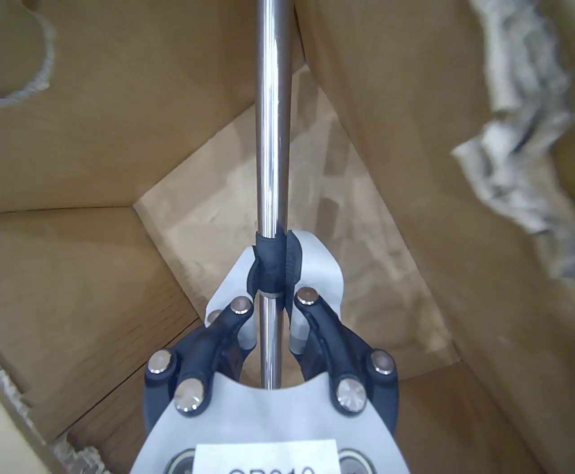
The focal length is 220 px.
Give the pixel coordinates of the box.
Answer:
(89, 133)

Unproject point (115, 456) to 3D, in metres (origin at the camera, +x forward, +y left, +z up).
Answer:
(0.124, 0.104, -0.141)

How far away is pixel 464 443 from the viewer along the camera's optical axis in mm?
132

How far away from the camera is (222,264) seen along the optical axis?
0.223 meters

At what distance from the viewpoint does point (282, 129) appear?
0.102 m

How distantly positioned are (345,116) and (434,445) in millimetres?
246

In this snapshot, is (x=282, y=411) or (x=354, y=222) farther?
(x=354, y=222)

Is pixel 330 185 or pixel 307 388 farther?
pixel 330 185

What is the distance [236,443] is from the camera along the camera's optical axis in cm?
5.4

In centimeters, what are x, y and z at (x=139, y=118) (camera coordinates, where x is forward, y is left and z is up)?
(13.4, 8.9, 7.2)

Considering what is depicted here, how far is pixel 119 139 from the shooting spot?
0.464 ft

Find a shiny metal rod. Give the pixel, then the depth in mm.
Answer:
(272, 133), 102 mm

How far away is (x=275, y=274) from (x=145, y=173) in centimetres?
15.9

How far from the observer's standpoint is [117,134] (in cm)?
13.7

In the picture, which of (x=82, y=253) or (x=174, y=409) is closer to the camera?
(x=174, y=409)

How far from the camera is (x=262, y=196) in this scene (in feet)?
0.379

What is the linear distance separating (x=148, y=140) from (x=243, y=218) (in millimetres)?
98

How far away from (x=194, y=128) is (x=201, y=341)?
6.41 inches

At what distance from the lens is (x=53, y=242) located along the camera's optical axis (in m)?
0.160
